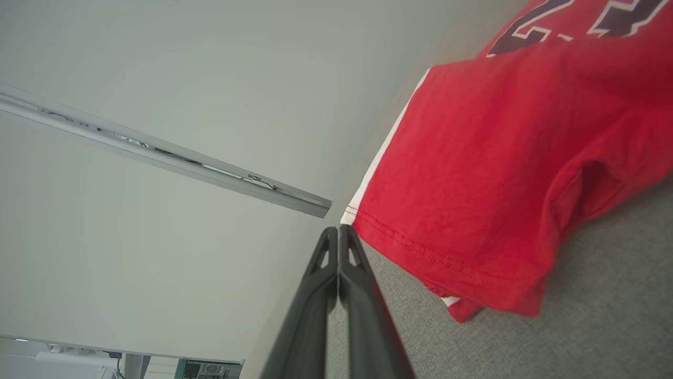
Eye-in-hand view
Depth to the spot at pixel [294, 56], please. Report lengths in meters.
0.581 meters
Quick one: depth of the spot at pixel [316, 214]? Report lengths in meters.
0.839 meters
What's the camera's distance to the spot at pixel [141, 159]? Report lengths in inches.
25.9 inches
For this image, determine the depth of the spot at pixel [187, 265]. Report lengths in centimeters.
88.1 centimeters
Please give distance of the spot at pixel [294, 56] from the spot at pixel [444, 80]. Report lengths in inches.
19.4 inches
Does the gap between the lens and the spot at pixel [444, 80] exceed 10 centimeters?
yes
